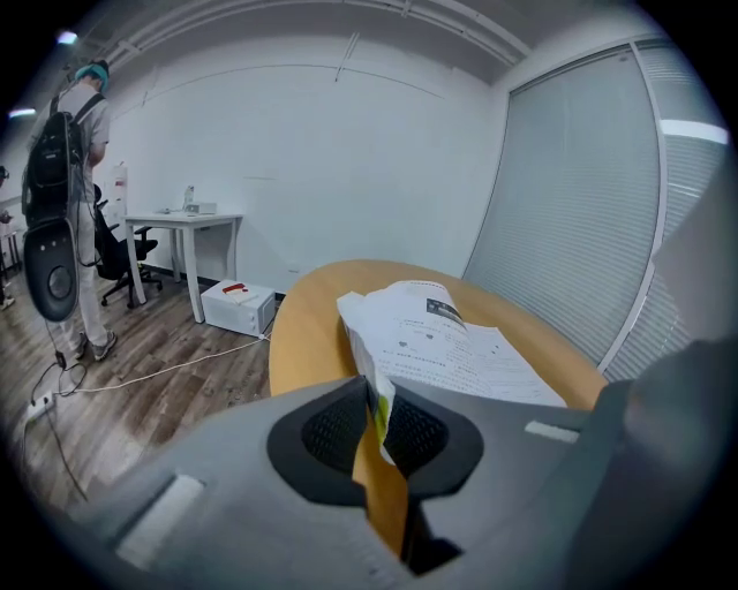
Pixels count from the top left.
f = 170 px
* **closest to lens, the spot at x=409, y=239 or the spot at x=300, y=195:** The spot at x=300, y=195
* **the spot at x=276, y=142 rearward offset from the spot at x=231, y=370:** 19 cm
* **3D distance between the spot at x=225, y=327 and the spot at x=300, y=195:** 121 cm
* **the spot at x=225, y=327 depth:** 110 cm
* **true distance the spot at x=510, y=163 to the spot at x=231, y=370:** 238 cm
* **distance from camera to the spot at x=226, y=295:** 103 cm
* **3D distance between the spot at x=276, y=142 and the spot at x=409, y=239:** 142 cm
